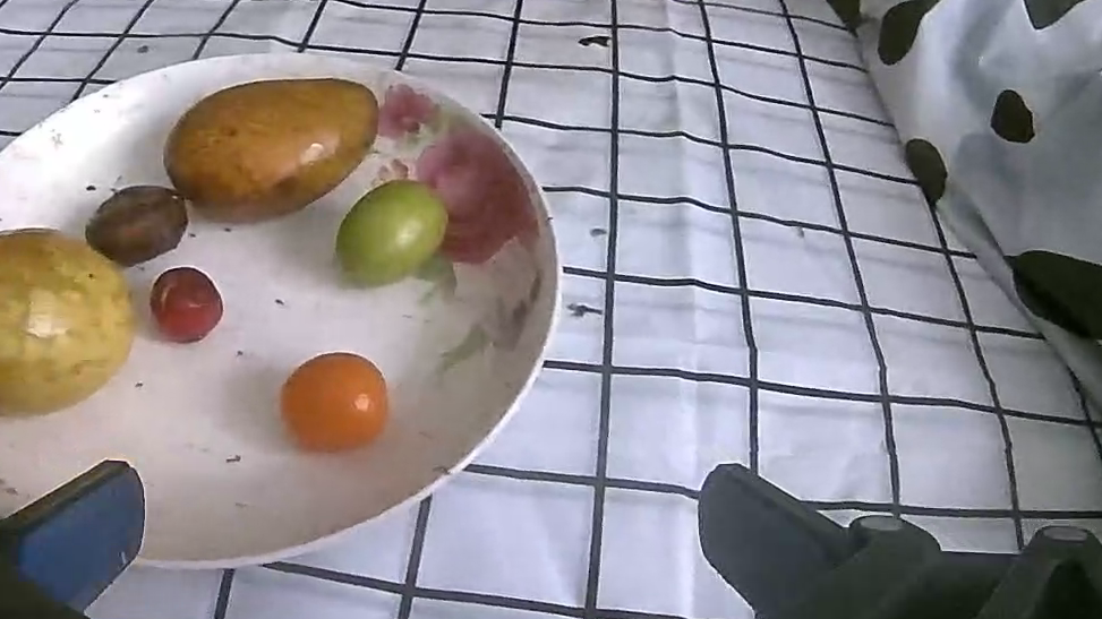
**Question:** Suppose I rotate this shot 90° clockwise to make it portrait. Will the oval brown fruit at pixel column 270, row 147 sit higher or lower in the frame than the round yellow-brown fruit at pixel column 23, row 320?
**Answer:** lower

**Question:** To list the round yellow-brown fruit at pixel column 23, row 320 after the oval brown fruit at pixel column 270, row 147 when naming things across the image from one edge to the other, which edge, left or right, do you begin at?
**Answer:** right

